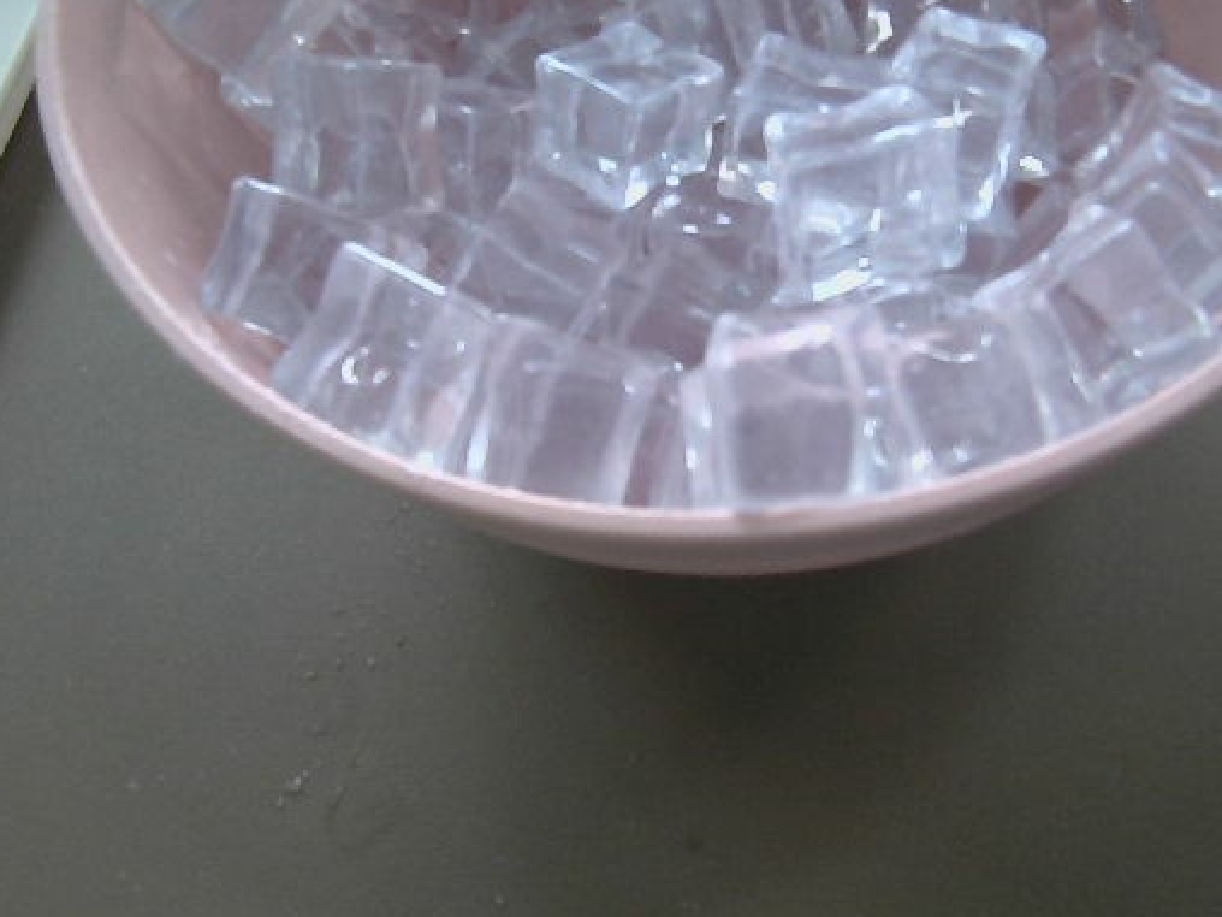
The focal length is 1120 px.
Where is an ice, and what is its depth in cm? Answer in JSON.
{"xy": [626, 104], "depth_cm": 19.5}
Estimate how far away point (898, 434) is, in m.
0.144
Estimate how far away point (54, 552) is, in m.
0.235
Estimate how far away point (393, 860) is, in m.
0.206
